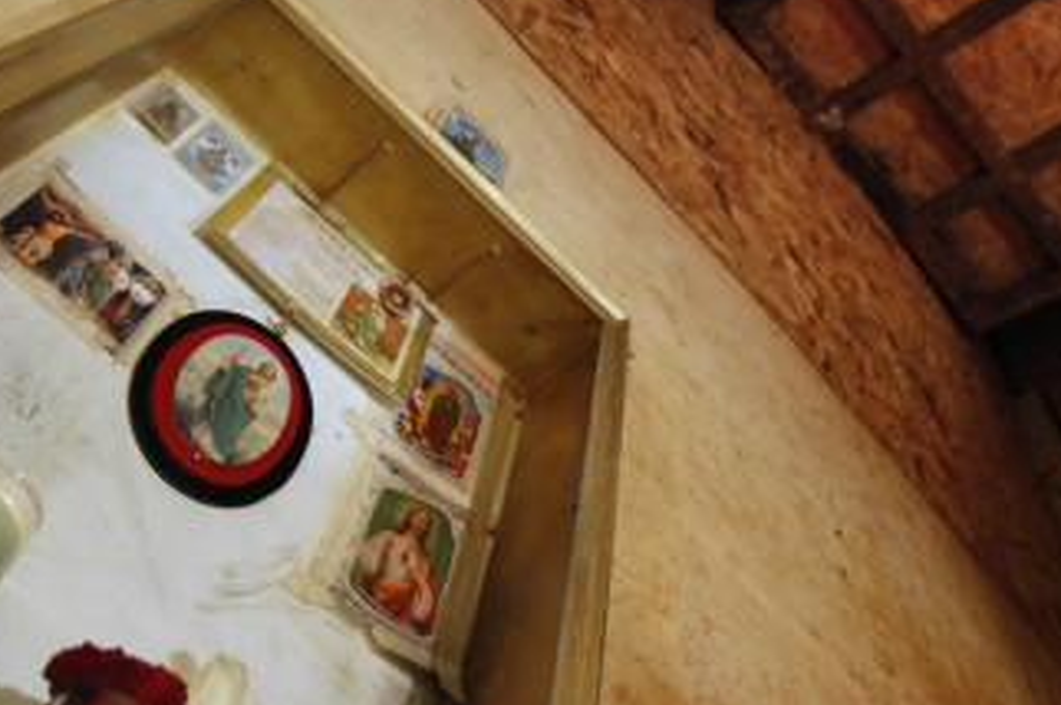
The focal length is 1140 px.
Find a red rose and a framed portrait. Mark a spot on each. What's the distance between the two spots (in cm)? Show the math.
Red rose: pixel (120, 703), depth ≈ 41.7 cm
Framed portrait: pixel (324, 278), depth ≈ 66.0 cm
Gap in the image plane ≈ 15.4 cm
Depth gap = 66.0 - 41.7 = 24.3 cm
Straight-line distance = √(gap in the image plane² + depth gap²) = √(15.4² + 24.3²) = 28.8 cm
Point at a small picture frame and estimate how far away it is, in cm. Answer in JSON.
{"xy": [400, 564], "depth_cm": 57.7}
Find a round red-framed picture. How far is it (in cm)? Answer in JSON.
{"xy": [222, 410], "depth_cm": 54.8}
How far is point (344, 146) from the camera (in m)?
0.698
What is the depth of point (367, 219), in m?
0.717
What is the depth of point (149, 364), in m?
0.532
